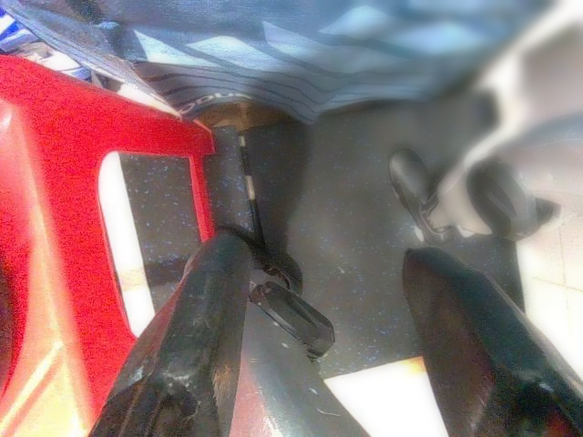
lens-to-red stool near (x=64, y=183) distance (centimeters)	24.7
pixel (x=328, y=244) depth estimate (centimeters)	70.2
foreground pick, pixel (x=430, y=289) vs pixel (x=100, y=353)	pixel (x=430, y=289)
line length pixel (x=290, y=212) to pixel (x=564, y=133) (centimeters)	47.7
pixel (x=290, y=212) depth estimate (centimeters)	69.1
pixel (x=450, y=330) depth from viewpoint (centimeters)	7.4
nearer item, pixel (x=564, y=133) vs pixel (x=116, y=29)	pixel (x=564, y=133)
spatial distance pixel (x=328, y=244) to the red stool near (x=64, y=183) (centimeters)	51.0
